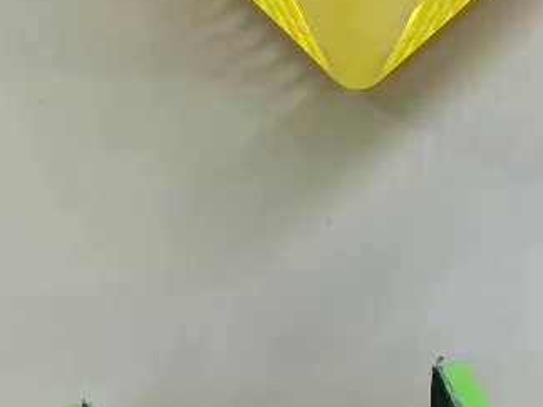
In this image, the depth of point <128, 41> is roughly 267 millimetres.
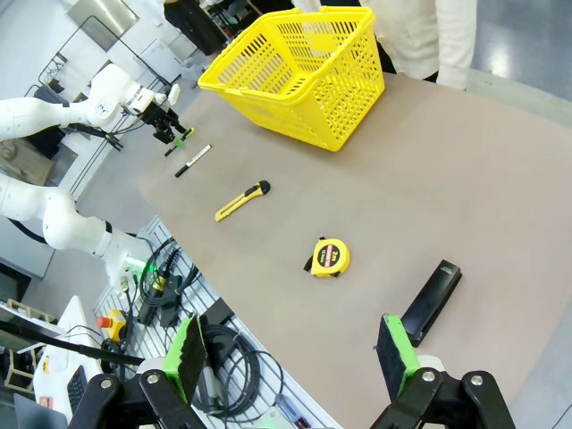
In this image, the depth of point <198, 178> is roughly 829 millimetres.
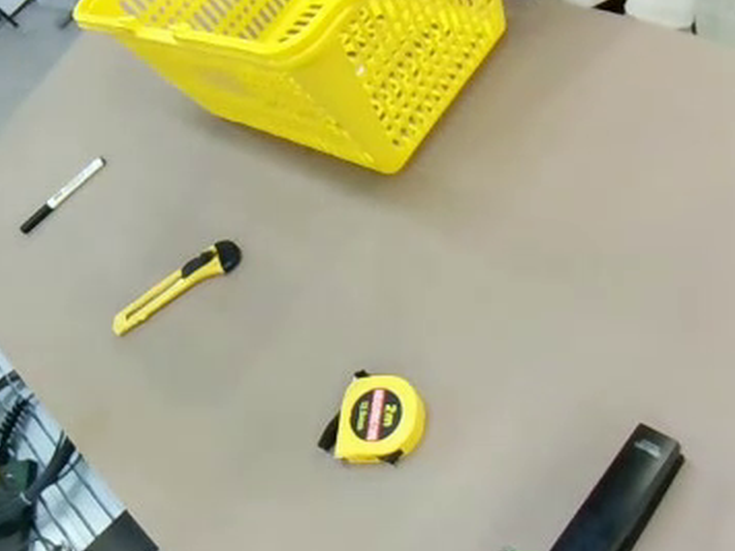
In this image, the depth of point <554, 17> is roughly 655 millimetres.
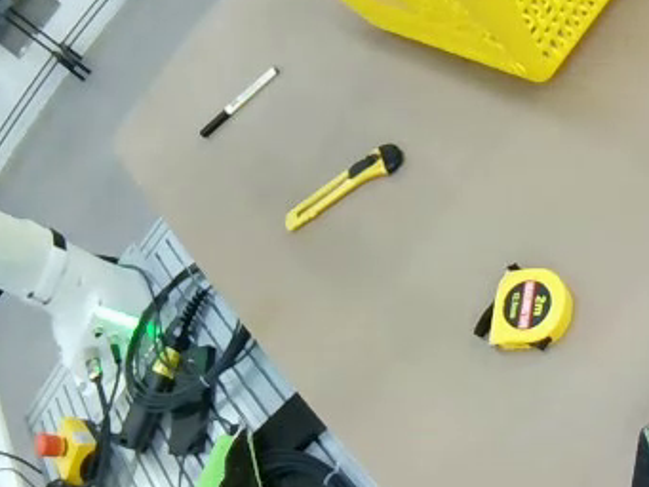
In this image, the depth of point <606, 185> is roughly 510 millimetres.
